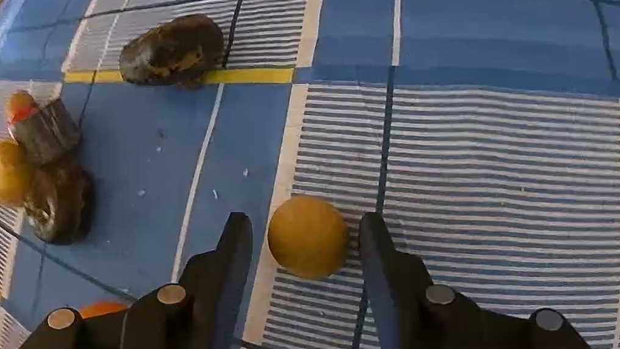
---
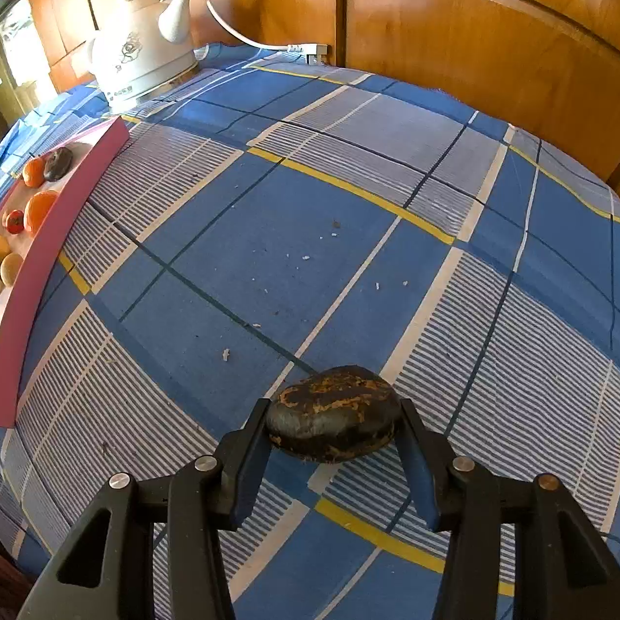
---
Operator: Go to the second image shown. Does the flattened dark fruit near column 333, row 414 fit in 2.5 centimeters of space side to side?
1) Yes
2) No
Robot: 2
